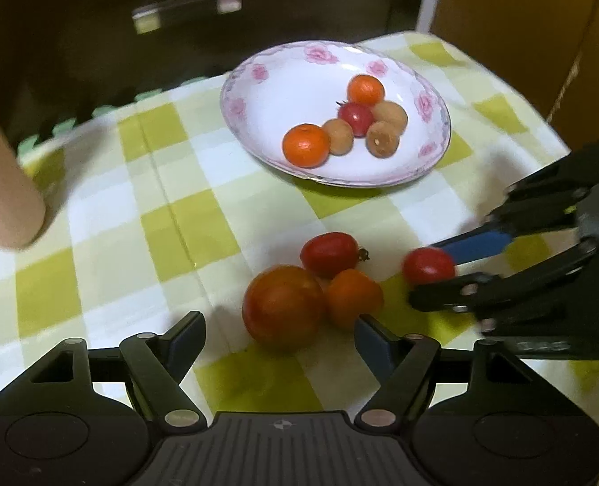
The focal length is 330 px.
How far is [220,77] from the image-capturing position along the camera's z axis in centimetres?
29.2

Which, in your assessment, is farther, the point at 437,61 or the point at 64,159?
the point at 437,61

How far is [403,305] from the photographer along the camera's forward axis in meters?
0.197

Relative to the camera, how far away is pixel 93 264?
0.191 meters

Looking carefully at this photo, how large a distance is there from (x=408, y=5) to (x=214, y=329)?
0.394 m

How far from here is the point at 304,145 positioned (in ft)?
0.709

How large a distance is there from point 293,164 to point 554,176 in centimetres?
16.9

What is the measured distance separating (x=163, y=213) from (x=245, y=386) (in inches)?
5.04

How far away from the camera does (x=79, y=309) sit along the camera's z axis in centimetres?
17.4

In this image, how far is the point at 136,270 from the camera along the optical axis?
0.633 feet

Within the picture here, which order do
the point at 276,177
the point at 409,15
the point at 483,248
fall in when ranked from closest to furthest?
the point at 483,248 < the point at 276,177 < the point at 409,15

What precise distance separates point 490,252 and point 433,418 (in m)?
0.147

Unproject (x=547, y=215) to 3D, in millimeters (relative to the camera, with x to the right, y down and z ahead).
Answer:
(133, -15, 142)

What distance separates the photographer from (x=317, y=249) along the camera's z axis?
0.190 metres

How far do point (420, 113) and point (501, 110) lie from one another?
0.132 metres

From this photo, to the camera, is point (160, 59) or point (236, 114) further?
point (160, 59)

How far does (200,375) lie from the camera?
0.544 ft

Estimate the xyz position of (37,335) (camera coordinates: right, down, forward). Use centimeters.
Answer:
(-16.8, 6.1, 16.0)

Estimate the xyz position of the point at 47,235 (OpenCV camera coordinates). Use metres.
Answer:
(-0.188, -0.006, 0.197)

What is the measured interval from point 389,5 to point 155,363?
1.314ft

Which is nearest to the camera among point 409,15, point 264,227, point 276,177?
point 264,227

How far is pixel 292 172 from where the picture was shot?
20.0 centimetres

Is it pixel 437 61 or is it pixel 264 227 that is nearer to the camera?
pixel 264 227
